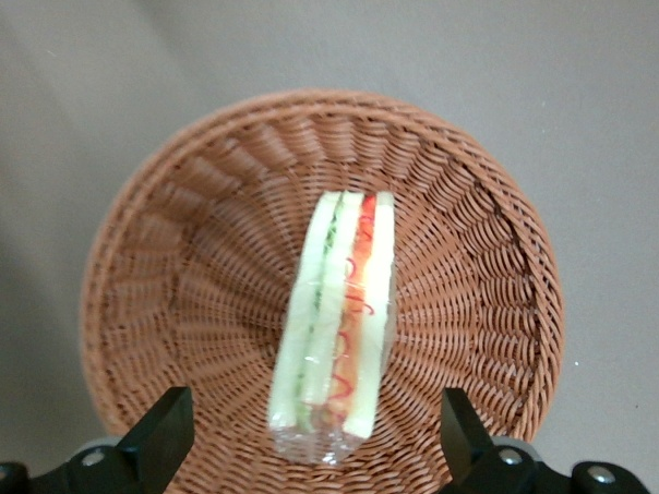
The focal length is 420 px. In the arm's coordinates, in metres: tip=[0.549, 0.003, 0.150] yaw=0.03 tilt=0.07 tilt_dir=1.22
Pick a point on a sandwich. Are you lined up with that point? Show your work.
Sandwich: pixel (339, 318)
Where the gripper would land: (323, 369)
Error right in the image ≈ 0.008 m
Error up in the image ≈ 0.018 m
Image right, in the arm's axes = (cos(yaw), sin(yaw)) = (cos(0.03), sin(0.03)) = (1.000, 0.030)
Image up, in the arm's axes = (-sin(yaw), cos(yaw)) = (-0.030, 1.000)
Move = error right * image right + error up * image up = 0.008 * (1.000, 0.030) + 0.018 * (-0.030, 1.000) = (0.007, 0.018) m
New position = tip + move = (0.549, 0.003) + (0.007, 0.018) = (0.556, 0.021) m
Length of the move = sqrt(0.007^2 + 0.018^2) = 0.019 m
Lined up (within 0.02 m)? 0.019 < 0.02, so yes
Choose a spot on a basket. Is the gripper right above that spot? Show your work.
Basket: pixel (175, 242)
Where the gripper would land: (323, 369)
Error right in the image ≈ -0.103 m
Error up in the image ≈ 0.051 m
Image right, in the arm's axes = (cos(yaw), sin(yaw)) = (cos(0.03), sin(0.03)) = (1.000, 0.030)
Image up, in the arm's axes = (-sin(yaw), cos(yaw)) = (-0.030, 1.000)
Move = error right * image right + error up * image up = -0.103 * (1.000, 0.030) + 0.051 * (-0.030, 1.000) = (-0.105, 0.048) m
New position = tip + move = (0.549, 0.003) + (-0.105, 0.048) = (0.444, 0.051) m
Length of the move = sqrt((-0.105)^2 + 0.048^2) = 0.115 m
Lined up (within 0.02 m)? 0.115 >= 0.02, so no
